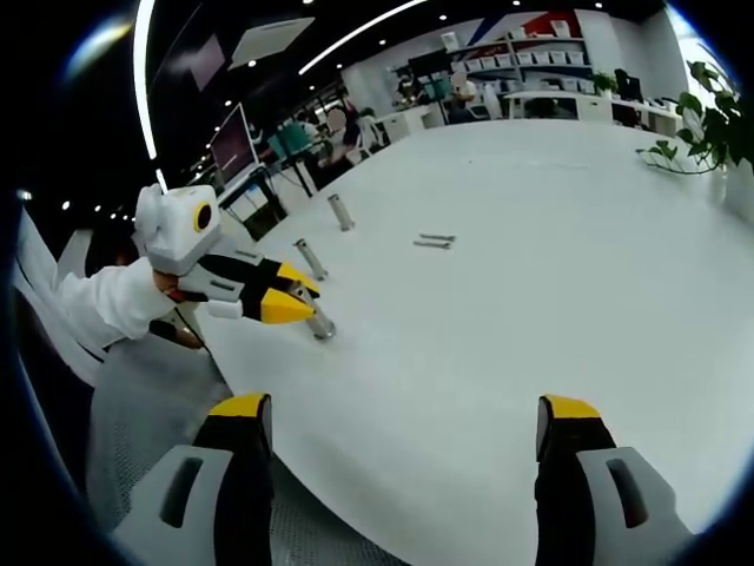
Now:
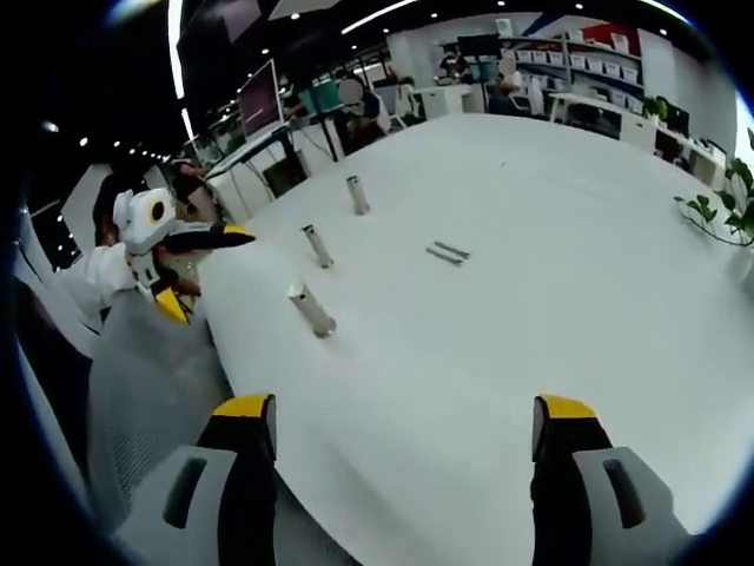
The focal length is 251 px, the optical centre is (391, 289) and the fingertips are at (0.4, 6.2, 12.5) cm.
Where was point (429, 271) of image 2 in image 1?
[419, 262]
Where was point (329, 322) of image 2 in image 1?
[328, 325]
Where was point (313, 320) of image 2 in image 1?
[313, 324]
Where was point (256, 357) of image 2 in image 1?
[257, 370]
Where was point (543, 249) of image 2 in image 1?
[522, 220]
